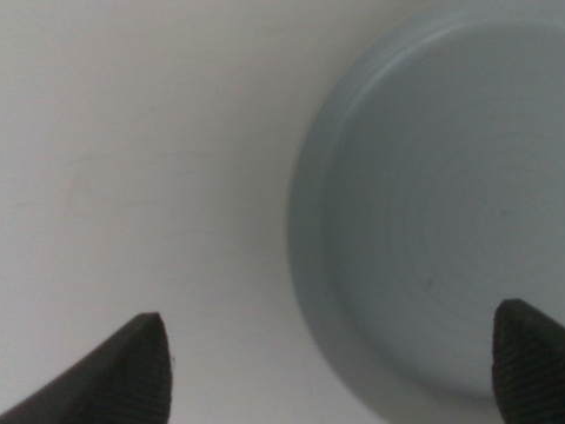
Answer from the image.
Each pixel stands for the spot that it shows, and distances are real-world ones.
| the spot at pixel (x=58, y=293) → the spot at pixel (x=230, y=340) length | 7.2cm |
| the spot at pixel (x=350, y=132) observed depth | 21.5cm |
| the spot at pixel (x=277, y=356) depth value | 22.1cm |
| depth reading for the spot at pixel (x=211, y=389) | 22.3cm |
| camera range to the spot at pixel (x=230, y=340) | 22.2cm |
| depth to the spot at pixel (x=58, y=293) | 22.4cm |
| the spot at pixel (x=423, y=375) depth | 21.0cm |
